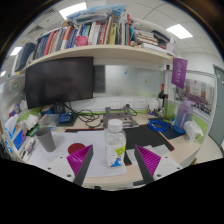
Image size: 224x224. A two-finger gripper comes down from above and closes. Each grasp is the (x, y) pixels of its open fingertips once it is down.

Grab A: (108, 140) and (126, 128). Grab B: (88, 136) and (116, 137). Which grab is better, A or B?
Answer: A

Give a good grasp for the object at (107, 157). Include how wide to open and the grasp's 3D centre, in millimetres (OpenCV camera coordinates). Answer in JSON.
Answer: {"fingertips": [[101, 132], [127, 133]], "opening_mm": 70, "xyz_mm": [5, 57, 223]}

